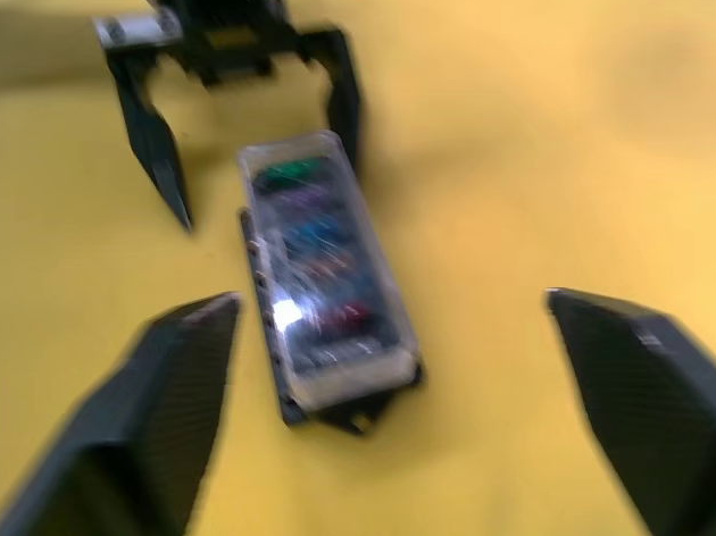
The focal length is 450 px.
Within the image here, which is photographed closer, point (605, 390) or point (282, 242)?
point (605, 390)

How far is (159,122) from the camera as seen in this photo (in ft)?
0.591

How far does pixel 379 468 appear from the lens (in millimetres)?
144

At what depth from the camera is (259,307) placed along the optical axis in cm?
16.7

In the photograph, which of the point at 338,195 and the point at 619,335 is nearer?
the point at 619,335

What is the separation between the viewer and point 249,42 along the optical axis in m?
0.179

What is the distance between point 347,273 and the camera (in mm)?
143

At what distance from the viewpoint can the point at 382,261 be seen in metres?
0.145

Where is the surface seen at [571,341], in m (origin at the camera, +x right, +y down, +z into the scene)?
(0.045, 0.016, 0.094)

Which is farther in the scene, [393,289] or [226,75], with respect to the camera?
[226,75]

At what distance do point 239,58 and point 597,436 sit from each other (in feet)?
0.613

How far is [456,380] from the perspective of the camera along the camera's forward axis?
155 mm

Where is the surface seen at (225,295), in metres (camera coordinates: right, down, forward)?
(-0.030, 0.006, 0.101)

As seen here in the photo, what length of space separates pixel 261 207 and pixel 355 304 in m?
0.050

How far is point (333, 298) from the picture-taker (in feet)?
0.453

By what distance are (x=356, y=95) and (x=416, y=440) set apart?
0.139 metres

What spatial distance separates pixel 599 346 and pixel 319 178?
109 mm

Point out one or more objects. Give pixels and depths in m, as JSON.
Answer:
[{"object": "covered box", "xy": [323, 275], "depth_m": 0.142}]
